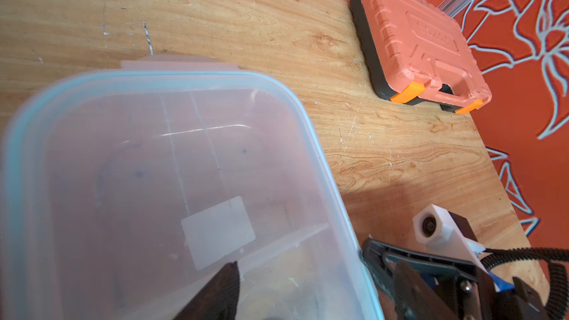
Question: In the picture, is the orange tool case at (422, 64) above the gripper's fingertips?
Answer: yes

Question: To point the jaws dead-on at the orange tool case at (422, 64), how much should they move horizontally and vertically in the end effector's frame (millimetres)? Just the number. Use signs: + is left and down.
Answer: -155, -51

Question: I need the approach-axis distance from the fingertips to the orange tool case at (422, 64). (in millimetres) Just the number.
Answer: 258

